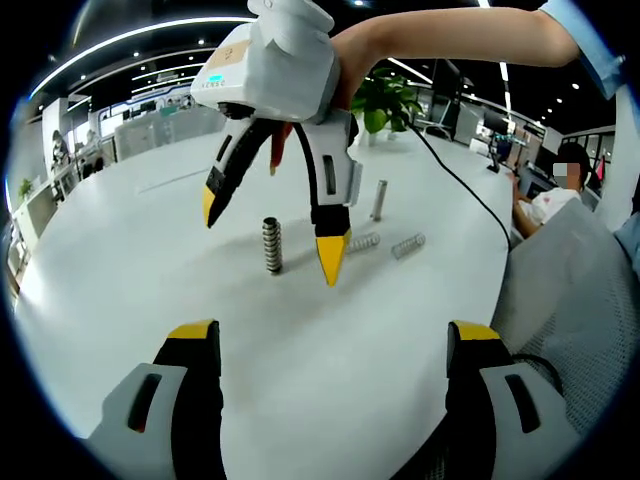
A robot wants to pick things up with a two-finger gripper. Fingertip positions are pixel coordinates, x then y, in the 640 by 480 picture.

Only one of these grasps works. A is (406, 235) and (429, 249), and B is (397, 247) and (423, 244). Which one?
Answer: A

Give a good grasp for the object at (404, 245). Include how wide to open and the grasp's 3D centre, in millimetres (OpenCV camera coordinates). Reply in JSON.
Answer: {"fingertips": [[401, 240], [420, 253]], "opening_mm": 31, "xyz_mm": [100, 16, 246]}

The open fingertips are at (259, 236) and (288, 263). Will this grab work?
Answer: Yes

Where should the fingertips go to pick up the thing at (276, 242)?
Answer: [[245, 241], [304, 256]]

